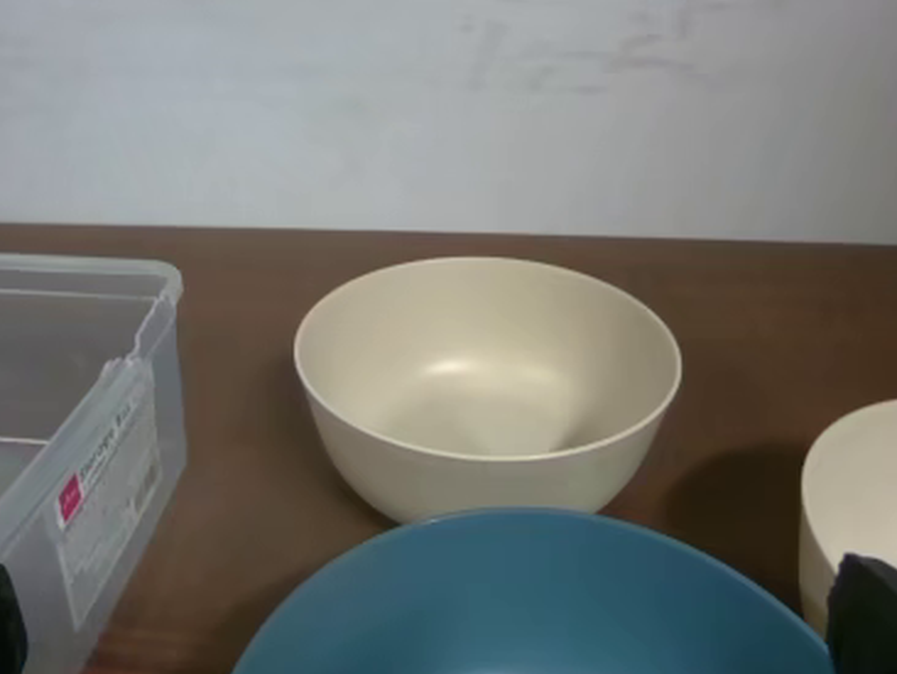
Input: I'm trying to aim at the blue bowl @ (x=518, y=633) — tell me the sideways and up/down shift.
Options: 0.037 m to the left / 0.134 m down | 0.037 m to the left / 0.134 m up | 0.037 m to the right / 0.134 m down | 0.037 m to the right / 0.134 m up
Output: 0.037 m to the right / 0.134 m down
